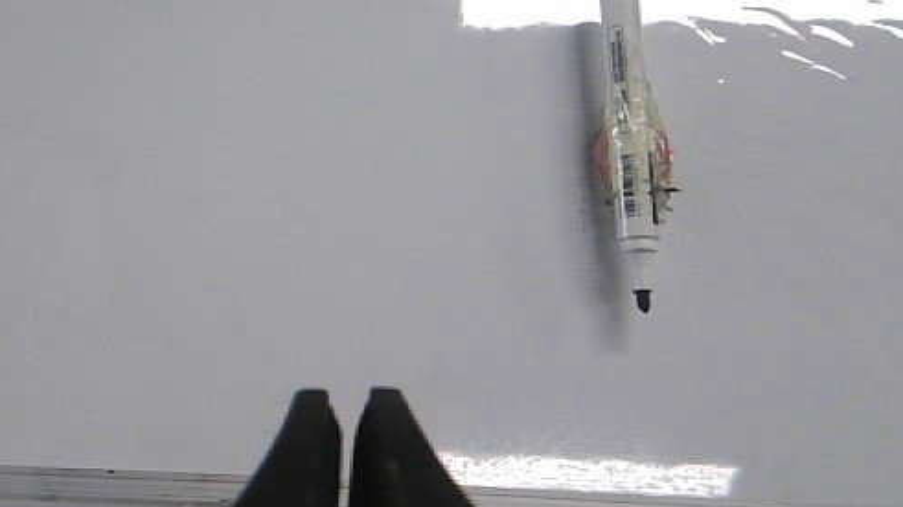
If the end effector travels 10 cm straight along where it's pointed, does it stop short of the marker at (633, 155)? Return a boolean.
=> true
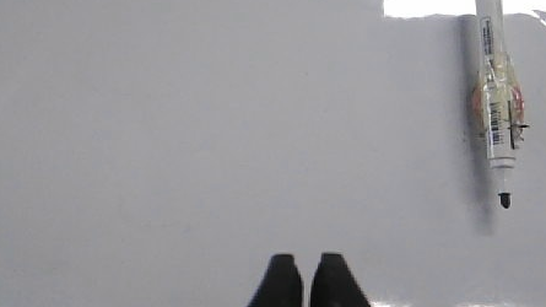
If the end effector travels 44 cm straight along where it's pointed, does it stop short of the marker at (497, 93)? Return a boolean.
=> false
